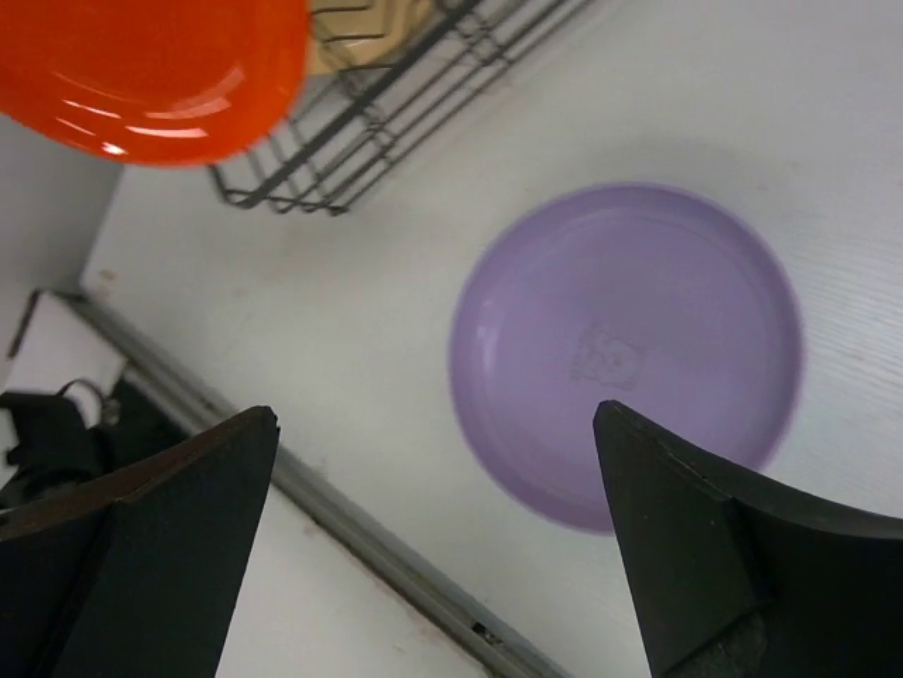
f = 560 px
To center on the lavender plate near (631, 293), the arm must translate right.
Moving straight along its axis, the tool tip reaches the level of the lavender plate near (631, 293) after 0.154 metres.
